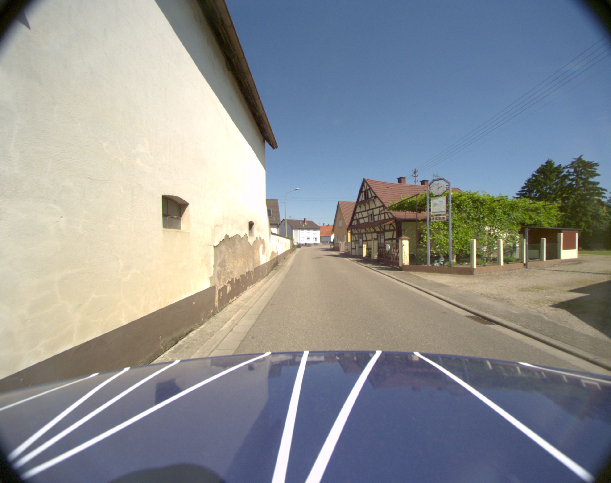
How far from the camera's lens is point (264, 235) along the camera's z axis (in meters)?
8.88

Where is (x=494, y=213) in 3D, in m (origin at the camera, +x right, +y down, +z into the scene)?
(11.18, -1.83, 12.78)

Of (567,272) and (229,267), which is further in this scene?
(567,272)

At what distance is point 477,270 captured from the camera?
8956 mm

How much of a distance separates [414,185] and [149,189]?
76.0 feet

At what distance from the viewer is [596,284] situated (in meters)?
7.32

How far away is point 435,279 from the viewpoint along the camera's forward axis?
349 inches

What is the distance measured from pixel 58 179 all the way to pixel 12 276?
0.77 meters

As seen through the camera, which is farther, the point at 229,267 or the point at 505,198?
the point at 505,198

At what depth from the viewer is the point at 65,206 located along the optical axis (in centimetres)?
175

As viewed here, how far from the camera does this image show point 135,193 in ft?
8.03

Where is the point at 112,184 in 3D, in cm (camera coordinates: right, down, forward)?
(-196, -60, 216)

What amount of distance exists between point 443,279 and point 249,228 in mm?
7986

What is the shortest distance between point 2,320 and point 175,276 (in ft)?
5.66

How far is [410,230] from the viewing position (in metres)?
16.5

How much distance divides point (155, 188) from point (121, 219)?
2.21 ft

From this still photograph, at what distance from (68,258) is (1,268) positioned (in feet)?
1.25

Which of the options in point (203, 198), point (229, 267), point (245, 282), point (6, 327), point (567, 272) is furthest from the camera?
point (567, 272)

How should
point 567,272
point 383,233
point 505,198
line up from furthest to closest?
point 383,233
point 505,198
point 567,272

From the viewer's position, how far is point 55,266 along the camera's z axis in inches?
66.1

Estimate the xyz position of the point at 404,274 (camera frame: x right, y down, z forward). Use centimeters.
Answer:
(466, 145, 1026)

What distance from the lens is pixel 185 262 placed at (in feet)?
11.0
